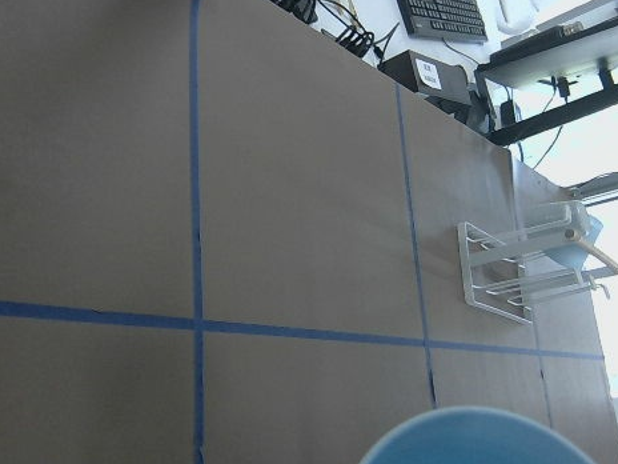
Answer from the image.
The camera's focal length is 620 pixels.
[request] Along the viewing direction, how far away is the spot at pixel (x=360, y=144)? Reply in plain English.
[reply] Close to 825 millimeters.
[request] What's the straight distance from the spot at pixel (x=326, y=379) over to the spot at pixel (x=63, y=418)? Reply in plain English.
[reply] ~298 millimeters
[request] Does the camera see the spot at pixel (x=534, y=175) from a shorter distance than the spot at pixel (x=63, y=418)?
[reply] no
